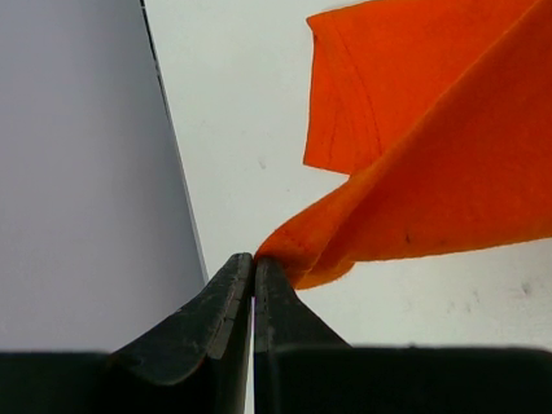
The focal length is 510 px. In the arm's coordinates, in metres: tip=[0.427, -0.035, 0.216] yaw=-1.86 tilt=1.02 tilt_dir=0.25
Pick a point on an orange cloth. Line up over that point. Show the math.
Orange cloth: at (503, 104)
Spot straight below the gripper: (427, 229)
Error right in the picture ~ 0.026 m
Error up in the picture ~ 0.060 m
Picture right, in the arm's axes = (cos(yaw), sin(yaw)) = (cos(-1.86), sin(-1.86)) = (-0.285, -0.958)
Picture up, in the arm's axes = (-sin(yaw), cos(yaw)) = (0.958, -0.285)
Move = error right * picture right + error up * picture up = 0.026 * (-0.285, -0.958) + 0.060 * (0.958, -0.285) = (0.050, -0.042) m
Target = tip + move = (0.427, -0.035) + (0.050, -0.042) = (0.477, -0.077) m
Distance to move = sqrt(0.050**2 + (-0.042)**2) = 0.065 m
Lined up to begin with (within 0.02 m)? 0.065 >= 0.02, so no
